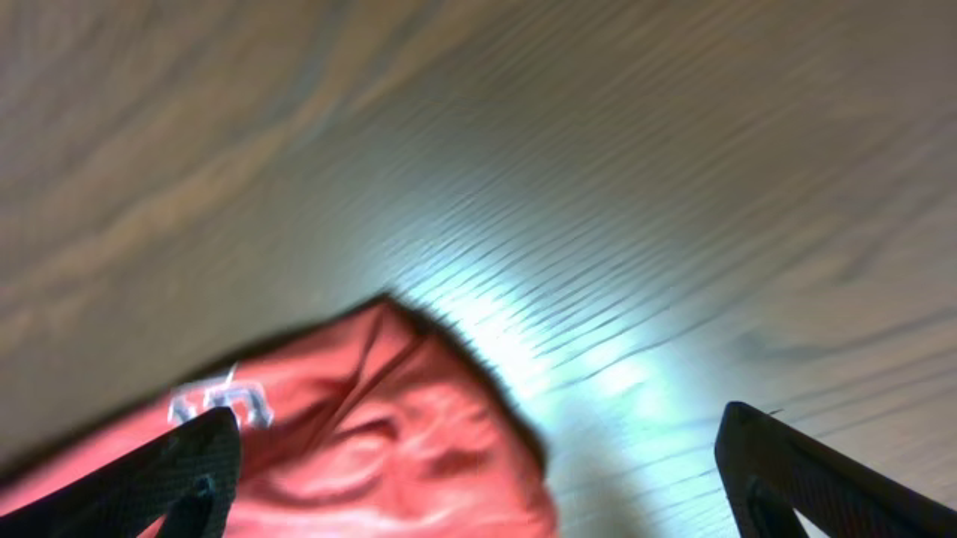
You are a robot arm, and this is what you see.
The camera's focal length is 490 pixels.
What's the horizontal offset of the red fabric seen at <386, 456> from the tool tip in this view? (in centimetres) Digits only. Positive means left. -> 4.1
Homework: in the wrist camera image, how far above or below the gripper axis is the red fabric seen at <386, 456>? (in centimetres) Digits only. Use signs: + is up. -> -10.2
Would the red fabric seen at <386, 456> remain out ahead of the end effector after it moves 7 centimetres forward? Yes or no? -> Yes
